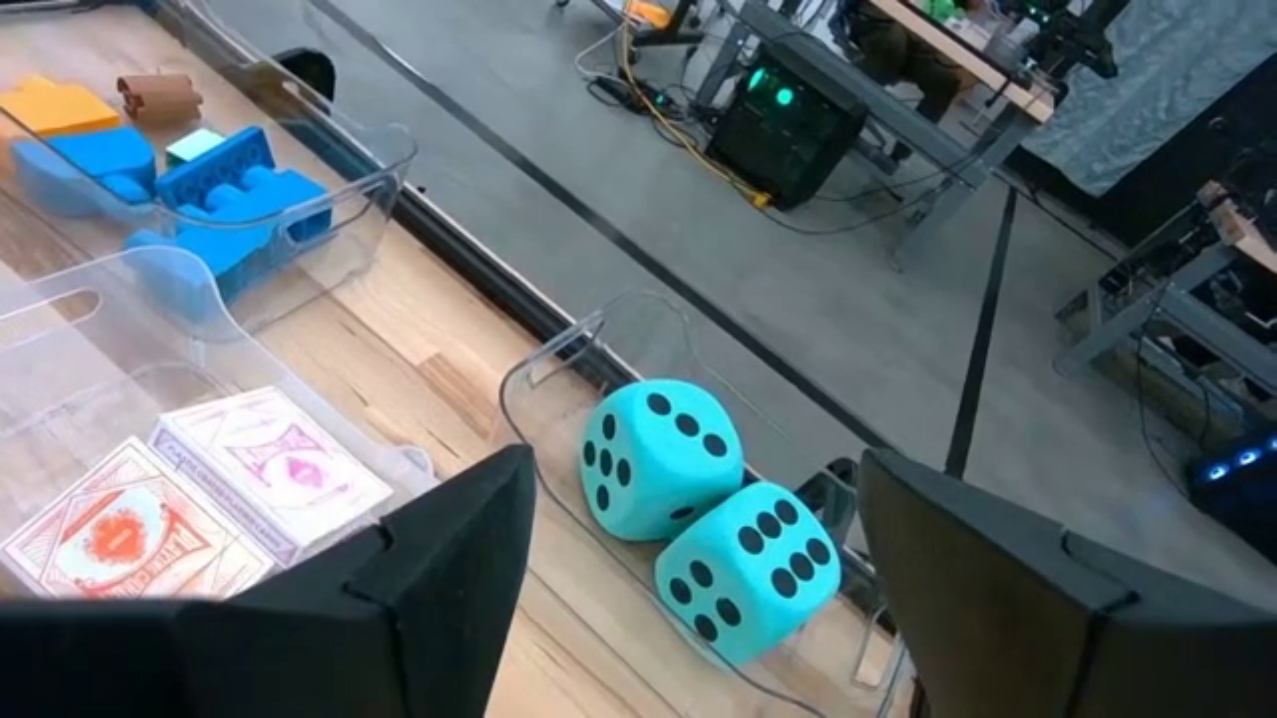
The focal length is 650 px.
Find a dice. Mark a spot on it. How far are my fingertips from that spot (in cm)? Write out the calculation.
Where the fingertips would meet: at (700, 471), depth ≈ 10.9 cm
Dice: at (663, 459), depth ≈ 38.3 cm
Ahead = object depth − fingertip depth = 38.3 − 10.9 = 27.4 cm
Right of the fingertips ≈ 0.5 cm
Down from the fingertips ≈ 4.0 cm
Total distance = √(ahead² + right² + down²) = √(27.4² + 0.5² + 4.0²) = 27.7 cm
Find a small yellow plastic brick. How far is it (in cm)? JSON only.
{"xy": [54, 108], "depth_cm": 41.6}
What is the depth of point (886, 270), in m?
2.960
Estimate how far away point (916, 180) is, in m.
3.285
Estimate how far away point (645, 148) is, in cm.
271.5
